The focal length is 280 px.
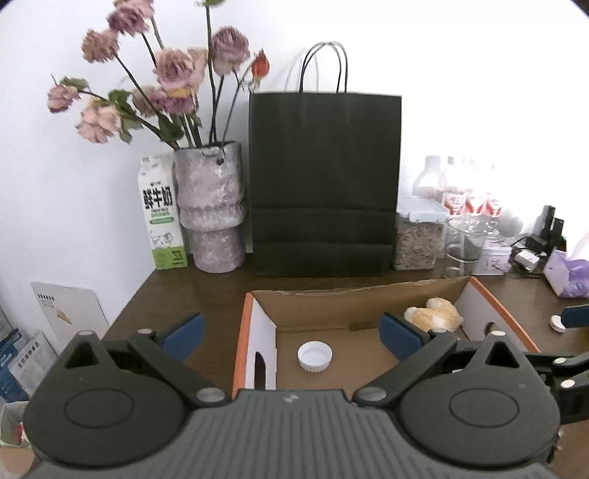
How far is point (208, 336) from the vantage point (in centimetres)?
37.0

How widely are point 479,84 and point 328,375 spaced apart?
2.159 feet

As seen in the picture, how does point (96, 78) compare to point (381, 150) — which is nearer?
point (381, 150)

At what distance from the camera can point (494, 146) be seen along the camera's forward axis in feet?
1.609

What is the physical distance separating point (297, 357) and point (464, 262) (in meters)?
0.364

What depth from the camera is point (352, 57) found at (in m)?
0.441

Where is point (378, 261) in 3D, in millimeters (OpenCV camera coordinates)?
(159, 27, 493)

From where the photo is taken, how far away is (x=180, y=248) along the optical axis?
0.531m

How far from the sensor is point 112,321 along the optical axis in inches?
30.19

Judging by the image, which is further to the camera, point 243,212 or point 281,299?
point 243,212

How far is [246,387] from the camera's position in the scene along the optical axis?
22.2 centimetres

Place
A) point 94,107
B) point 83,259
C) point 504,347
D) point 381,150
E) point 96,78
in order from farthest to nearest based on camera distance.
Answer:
point 83,259 → point 96,78 → point 381,150 → point 94,107 → point 504,347

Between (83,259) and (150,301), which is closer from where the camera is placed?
(150,301)

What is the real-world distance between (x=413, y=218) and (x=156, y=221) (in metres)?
0.487

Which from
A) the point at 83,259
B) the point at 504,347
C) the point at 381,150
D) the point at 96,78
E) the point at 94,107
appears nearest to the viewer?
the point at 504,347

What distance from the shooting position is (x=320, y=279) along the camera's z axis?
50.5 centimetres

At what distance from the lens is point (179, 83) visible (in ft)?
0.971

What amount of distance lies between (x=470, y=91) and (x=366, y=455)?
67.7 centimetres

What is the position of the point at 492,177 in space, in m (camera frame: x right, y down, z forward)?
(0.465, -0.161, 0.499)

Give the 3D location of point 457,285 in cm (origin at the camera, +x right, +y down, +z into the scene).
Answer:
(25.0, 5.8, 35.9)

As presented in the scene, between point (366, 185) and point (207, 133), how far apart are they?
0.288 metres

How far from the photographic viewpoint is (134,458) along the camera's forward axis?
3.3 cm

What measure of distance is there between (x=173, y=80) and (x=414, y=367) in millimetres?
388
